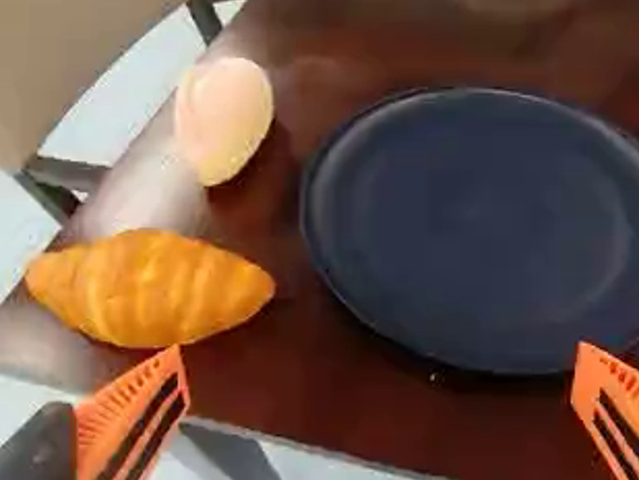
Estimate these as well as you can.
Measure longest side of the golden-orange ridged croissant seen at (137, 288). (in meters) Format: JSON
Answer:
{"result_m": 0.139}
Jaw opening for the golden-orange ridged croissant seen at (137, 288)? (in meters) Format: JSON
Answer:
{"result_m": 0.065}
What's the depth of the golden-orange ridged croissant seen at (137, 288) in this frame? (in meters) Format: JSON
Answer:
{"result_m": 0.262}
